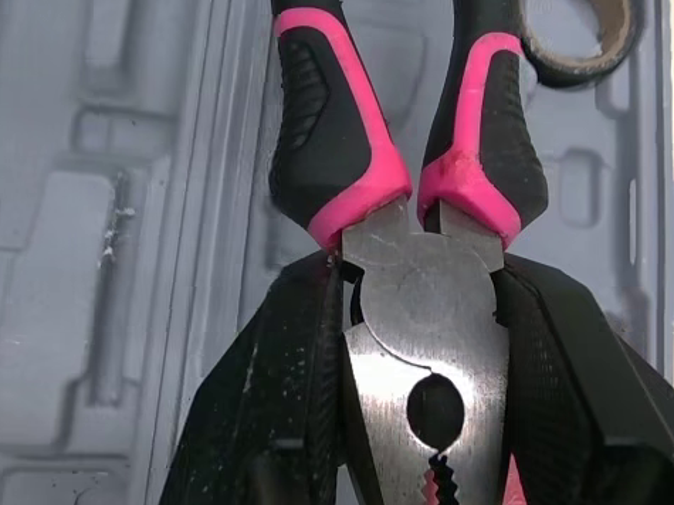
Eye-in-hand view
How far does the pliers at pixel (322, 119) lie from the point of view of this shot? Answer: About 9.0 cm from the camera.
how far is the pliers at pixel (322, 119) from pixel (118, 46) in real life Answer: Roughly 8.1 cm.
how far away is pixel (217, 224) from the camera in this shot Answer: Its depth is about 13.4 cm.
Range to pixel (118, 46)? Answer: Pixel (118, 46) sits about 14.2 cm away.
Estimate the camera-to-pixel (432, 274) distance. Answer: Approximately 8.3 cm.
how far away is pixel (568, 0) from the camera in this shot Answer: Looks like 16.2 cm.
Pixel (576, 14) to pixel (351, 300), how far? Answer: I'd say 13.2 cm.
